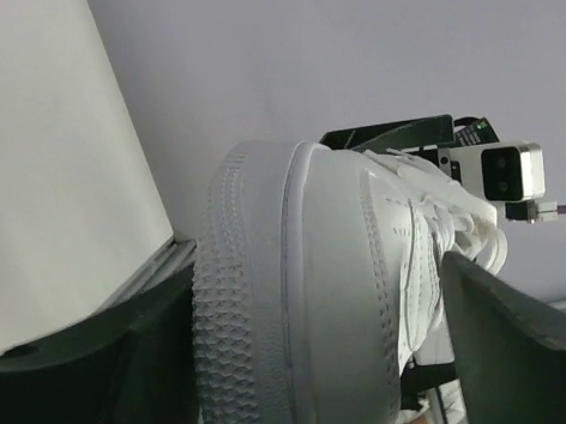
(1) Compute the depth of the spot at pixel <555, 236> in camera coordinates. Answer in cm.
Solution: The spot at pixel <555, 236> sits 79.8 cm from the camera.
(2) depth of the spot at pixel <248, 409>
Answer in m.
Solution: Looking through the camera, the spot at pixel <248, 409> is about 0.112 m away.
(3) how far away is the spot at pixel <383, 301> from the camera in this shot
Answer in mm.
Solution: The camera is separated from the spot at pixel <383, 301> by 118 mm.
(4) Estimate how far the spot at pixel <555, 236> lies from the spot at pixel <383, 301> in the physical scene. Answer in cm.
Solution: distance from the spot at pixel <383, 301> to the spot at pixel <555, 236> is roughly 82.4 cm
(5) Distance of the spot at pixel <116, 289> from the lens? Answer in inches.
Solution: The camera sees the spot at pixel <116, 289> at a depth of 26.2 in.
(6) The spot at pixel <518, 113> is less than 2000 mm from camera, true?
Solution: yes
